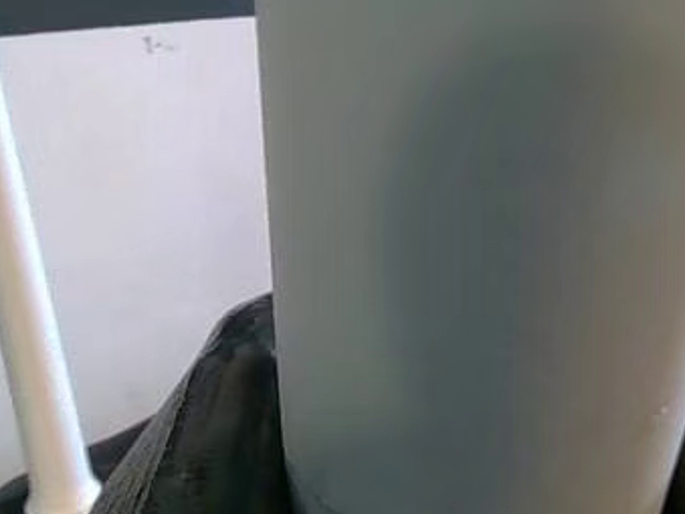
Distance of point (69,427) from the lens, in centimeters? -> 46.4cm, roughly.
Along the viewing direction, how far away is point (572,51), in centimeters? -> It's about 5.4cm away.
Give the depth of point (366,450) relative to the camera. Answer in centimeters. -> Estimated at 5.9cm.
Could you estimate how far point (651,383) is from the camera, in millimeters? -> About 56mm.
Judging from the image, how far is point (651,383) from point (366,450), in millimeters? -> About 21mm apart.
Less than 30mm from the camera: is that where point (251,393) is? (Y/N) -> N
